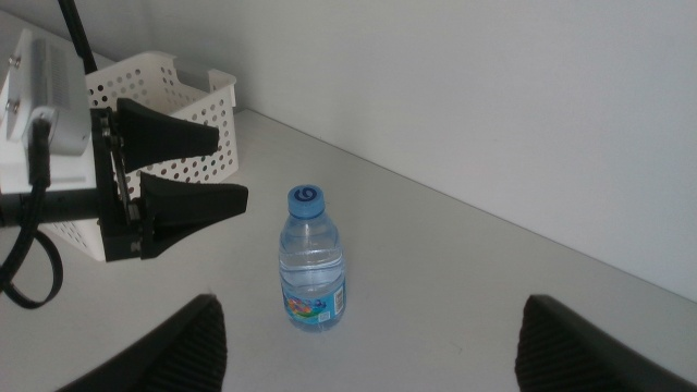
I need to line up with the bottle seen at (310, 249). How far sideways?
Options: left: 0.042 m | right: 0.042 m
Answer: left: 0.042 m
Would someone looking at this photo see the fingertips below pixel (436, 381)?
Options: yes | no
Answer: no
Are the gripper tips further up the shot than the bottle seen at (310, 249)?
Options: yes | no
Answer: no
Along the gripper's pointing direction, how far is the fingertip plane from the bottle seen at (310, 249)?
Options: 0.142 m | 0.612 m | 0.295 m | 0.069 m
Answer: 0.295 m
